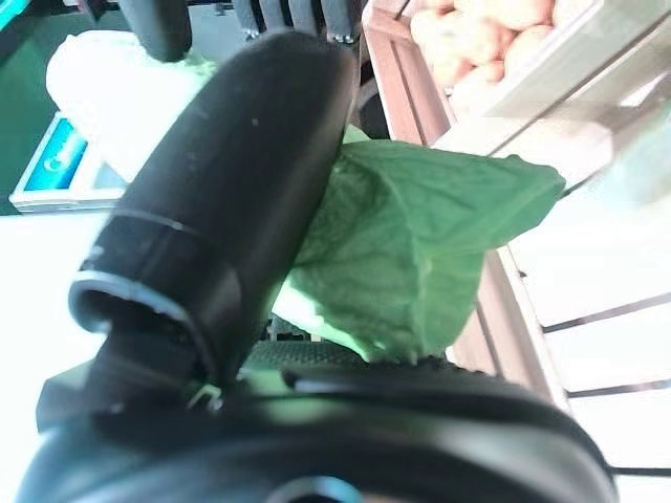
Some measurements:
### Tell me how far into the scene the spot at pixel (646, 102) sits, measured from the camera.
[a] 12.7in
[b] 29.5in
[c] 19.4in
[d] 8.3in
a

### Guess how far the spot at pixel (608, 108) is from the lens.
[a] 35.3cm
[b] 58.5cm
a

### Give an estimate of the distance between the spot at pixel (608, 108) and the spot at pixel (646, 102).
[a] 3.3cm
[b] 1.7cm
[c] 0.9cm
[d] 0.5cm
a

